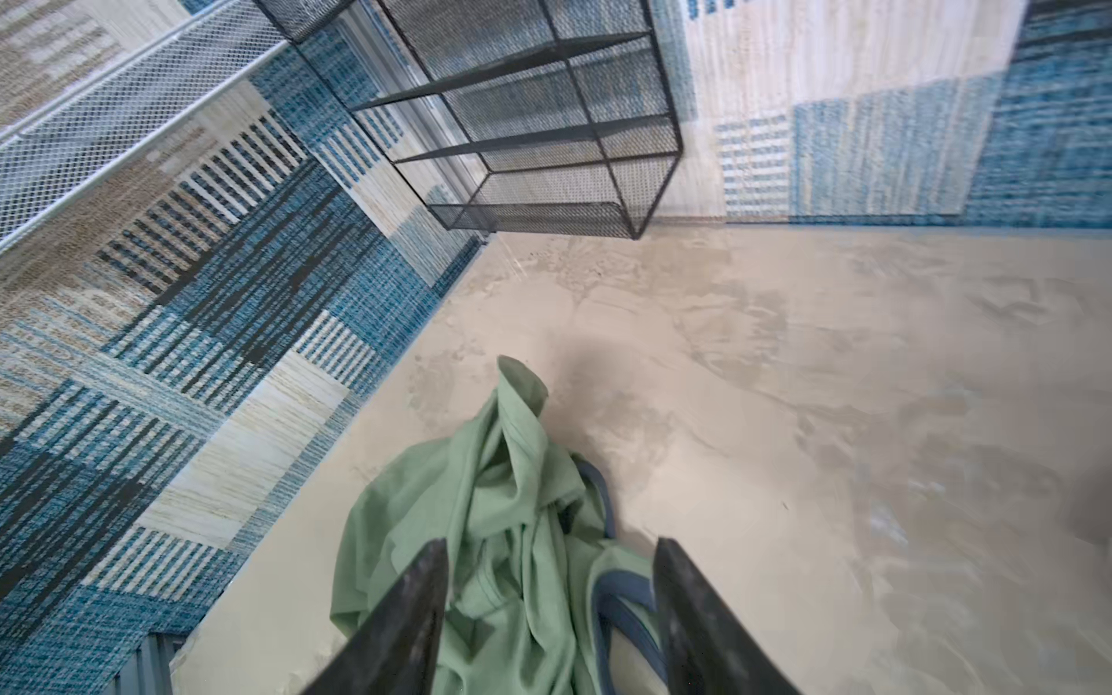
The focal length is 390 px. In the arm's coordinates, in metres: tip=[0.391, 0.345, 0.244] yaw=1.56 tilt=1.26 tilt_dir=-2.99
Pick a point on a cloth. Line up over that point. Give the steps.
Cloth: at (500, 529)
Going straight down, the gripper lands at: (706, 670)
Gap right in the image ~ -0.113 m
Gap up in the image ~ 0.076 m
Image right, in the arm's axes = (cos(yaw), sin(yaw)) = (cos(1.56), sin(1.56)) = (0.011, 1.000)
Image up, in the arm's axes = (-sin(yaw), cos(yaw)) = (-1.000, 0.011)
Move = gap right * image right + gap up * image up = -0.113 * (0.011, 1.000) + 0.076 * (-1.000, 0.011) = (-0.077, -0.112) m
Target = tip + move = (0.391, 0.345) + (-0.077, -0.112) = (0.314, 0.233) m
Length of the move = sqrt((-0.077)**2 + (-0.112)**2) = 0.136 m
Lined up already (within 0.02 m)? 0.136 >= 0.02, so no
